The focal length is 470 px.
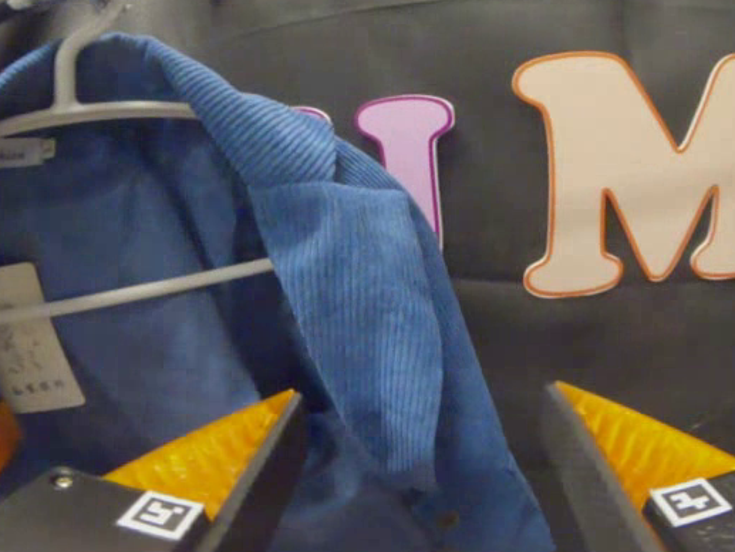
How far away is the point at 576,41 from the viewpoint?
15.50 inches

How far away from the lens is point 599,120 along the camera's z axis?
402mm

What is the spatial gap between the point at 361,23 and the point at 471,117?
19.7 cm

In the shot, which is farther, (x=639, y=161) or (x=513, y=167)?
(x=513, y=167)

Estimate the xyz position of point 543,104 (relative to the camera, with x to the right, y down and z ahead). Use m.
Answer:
(0.183, -0.200, 0.417)

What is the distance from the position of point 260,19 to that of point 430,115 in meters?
0.305

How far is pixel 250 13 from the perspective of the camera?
21.01 inches

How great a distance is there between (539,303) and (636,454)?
454mm

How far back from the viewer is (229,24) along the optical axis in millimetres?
553

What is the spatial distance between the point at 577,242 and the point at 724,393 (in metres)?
0.351

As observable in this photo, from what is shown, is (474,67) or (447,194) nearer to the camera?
(474,67)

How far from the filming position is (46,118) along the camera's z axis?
169 millimetres

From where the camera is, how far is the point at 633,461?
0.092m

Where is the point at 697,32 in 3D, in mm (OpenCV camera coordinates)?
(367, -297, 336)

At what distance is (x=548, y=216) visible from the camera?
0.479 m

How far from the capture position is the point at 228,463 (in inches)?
4.26

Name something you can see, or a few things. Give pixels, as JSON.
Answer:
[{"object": "white hanger", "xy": [101, 111]}, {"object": "paper tag", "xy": [20, 337]}]

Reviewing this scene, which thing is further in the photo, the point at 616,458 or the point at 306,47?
the point at 306,47
